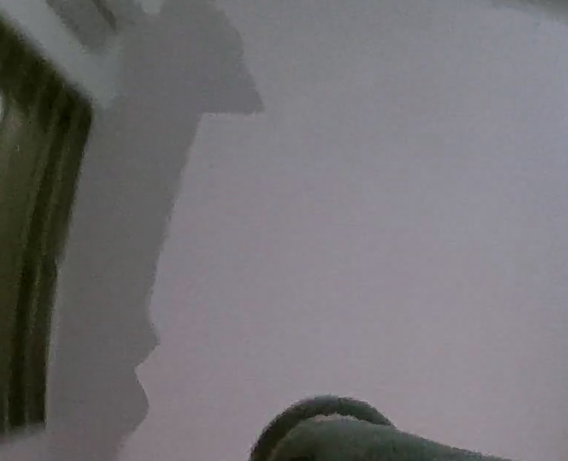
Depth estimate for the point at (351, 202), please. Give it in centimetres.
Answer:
112.6 centimetres.
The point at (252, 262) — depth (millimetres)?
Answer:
1127 millimetres.
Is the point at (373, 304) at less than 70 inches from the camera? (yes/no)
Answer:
Yes.
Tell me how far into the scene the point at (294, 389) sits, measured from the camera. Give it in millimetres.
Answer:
1033 millimetres.
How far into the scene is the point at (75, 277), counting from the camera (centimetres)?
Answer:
120.5 centimetres.
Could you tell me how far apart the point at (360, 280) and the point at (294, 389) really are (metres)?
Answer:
0.306 metres.
